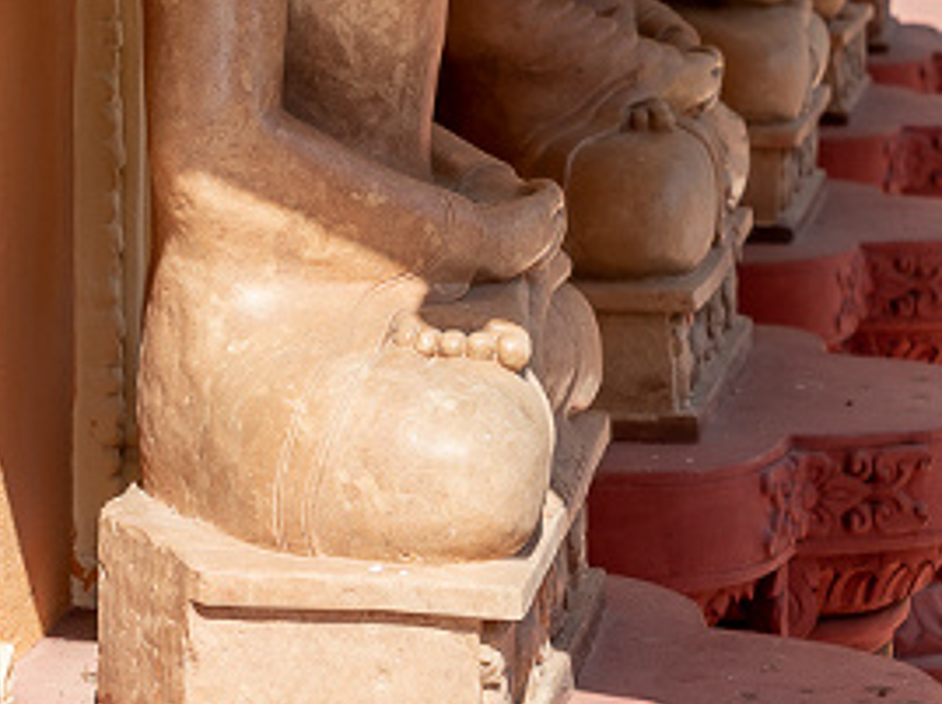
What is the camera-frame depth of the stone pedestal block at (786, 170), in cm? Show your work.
Opposite edges: (826, 83), (759, 234)
Actual size parallel to the image plane ≈ 42.8 cm
Size in pixels = sqrt((826 - 759)^2 + (234 - 83)^2) = 165 px
Focal length ≈ 3890 px
Distance = focal length * actual size / size in pixels = 3890 * 42.8 / 165 = 1009.0 cm
